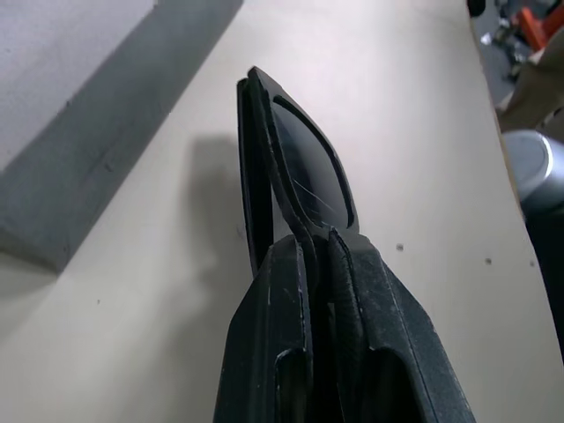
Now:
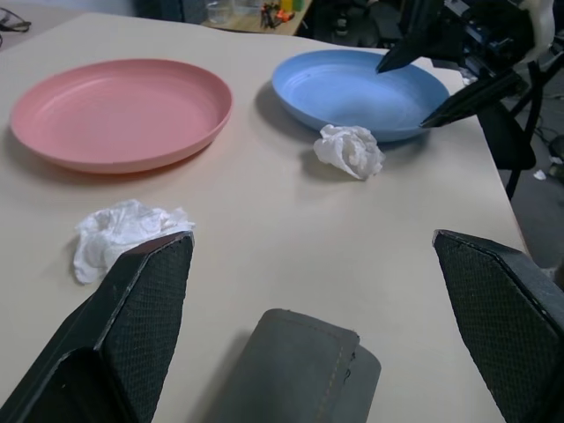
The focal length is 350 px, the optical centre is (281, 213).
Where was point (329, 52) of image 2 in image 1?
out of view
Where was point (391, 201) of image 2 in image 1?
out of view
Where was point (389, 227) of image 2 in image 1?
out of view
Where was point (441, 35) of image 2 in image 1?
out of view
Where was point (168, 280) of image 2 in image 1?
on the gripper
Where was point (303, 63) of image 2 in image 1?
out of view
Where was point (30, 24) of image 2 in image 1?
out of view
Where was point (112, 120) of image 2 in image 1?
out of view
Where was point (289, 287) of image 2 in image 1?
out of view
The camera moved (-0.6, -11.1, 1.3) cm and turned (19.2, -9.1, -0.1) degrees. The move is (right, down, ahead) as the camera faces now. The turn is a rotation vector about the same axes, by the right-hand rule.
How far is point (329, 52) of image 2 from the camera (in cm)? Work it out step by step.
In image 1: out of view, so can't triangulate
Estimated depth ~ 45.9 cm
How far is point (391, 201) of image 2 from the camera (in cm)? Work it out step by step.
In image 1: out of view, so can't triangulate
Estimated depth ~ 28.6 cm
